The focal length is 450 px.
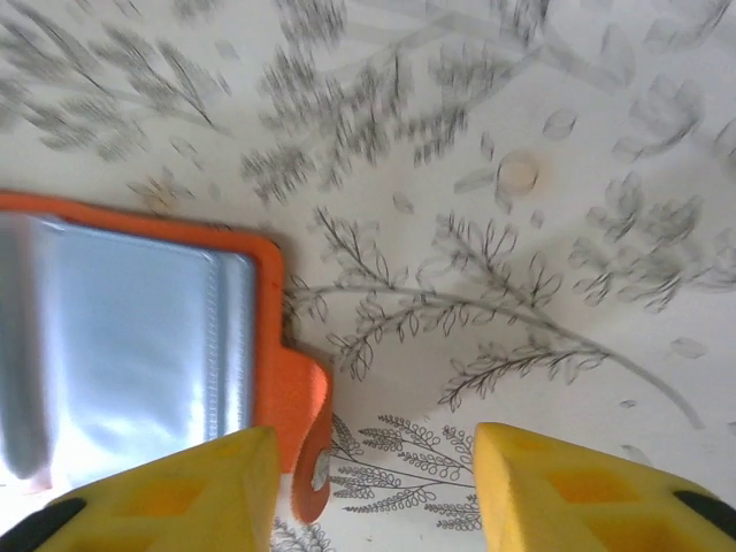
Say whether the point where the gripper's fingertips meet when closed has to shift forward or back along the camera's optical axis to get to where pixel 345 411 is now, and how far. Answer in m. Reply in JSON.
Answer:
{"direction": "forward", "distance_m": 0.037}

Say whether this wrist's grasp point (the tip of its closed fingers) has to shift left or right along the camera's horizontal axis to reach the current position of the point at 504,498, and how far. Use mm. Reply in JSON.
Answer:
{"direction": "right", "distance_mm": 21}

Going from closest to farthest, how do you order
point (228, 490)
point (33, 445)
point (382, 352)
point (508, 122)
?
point (228, 490) < point (508, 122) < point (382, 352) < point (33, 445)

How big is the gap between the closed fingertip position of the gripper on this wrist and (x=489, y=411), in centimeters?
4.1

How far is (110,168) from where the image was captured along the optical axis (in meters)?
0.126

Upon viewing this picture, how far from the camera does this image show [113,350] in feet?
0.435

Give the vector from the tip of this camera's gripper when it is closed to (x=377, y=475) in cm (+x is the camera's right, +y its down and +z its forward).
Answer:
(0.1, 2.4, 4.0)

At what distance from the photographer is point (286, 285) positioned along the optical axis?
0.124 meters

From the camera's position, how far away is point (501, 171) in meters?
0.106

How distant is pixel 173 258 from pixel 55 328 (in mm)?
49

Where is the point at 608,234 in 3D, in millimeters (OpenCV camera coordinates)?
(56, -10, 104)

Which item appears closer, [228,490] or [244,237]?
[228,490]

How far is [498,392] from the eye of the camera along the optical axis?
0.391 ft

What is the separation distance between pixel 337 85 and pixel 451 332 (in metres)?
0.068

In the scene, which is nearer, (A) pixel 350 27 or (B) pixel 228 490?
(B) pixel 228 490

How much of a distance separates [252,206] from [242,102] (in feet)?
0.086

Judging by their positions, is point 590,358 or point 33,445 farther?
point 33,445

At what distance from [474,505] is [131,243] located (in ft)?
0.402

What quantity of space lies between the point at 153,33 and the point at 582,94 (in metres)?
0.106

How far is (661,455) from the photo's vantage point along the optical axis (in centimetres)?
11.5

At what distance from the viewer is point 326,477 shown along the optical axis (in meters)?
0.135

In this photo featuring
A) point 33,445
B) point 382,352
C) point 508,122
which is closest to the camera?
point 508,122

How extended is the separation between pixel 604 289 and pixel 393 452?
73mm

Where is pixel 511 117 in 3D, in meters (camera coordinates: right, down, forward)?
(0.032, -0.036, 0.103)

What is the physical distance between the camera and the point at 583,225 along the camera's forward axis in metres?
0.105

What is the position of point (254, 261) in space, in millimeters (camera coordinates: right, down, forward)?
(-32, -4, 121)

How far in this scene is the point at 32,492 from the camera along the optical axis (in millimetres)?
155
